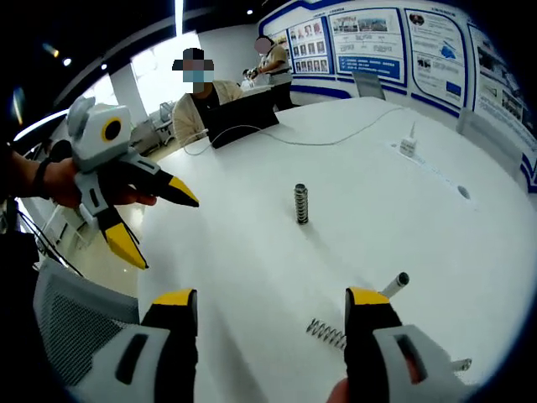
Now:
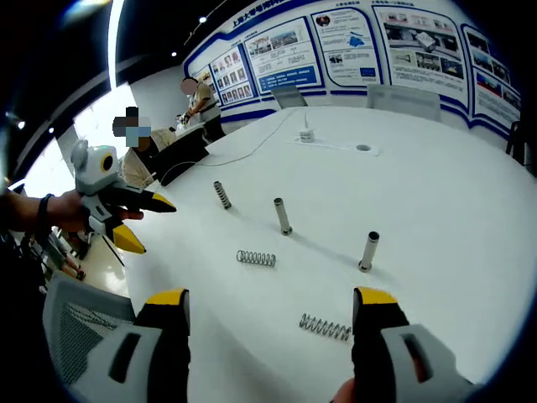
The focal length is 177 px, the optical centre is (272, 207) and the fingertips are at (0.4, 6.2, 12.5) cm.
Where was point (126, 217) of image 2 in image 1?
[134, 199]
